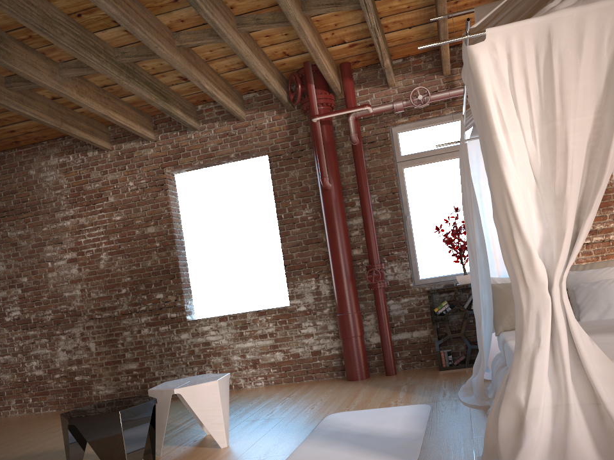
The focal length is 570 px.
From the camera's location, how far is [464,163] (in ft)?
14.3

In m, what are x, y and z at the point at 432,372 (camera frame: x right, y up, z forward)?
(1.30, -1.46, 5.65)

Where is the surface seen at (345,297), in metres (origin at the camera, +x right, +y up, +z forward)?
(0.41, -0.72, 5.96)

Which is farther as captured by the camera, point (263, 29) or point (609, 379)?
point (263, 29)

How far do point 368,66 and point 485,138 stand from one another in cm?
396

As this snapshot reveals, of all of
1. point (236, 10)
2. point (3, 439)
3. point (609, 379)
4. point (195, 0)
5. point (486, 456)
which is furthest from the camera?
point (3, 439)

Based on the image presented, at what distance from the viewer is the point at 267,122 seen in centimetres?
665

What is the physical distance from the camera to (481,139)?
3.01 meters

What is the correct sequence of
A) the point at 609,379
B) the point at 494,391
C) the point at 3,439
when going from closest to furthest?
the point at 609,379, the point at 494,391, the point at 3,439

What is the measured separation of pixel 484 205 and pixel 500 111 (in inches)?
90.7

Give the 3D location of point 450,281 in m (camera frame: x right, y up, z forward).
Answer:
(1.57, -0.56, 6.08)

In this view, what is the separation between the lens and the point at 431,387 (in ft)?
16.2

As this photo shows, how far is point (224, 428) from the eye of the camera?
4.03 m

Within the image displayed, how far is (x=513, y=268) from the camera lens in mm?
2577

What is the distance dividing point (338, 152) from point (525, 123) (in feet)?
12.7

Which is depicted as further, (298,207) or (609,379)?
(298,207)

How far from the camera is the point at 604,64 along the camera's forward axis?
2.51 meters

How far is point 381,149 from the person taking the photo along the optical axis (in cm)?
628

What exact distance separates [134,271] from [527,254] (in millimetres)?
5444

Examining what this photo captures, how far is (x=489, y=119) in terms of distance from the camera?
8.39 feet

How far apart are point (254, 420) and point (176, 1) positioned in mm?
3493

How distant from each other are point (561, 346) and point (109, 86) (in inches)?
207

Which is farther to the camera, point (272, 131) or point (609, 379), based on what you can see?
point (272, 131)
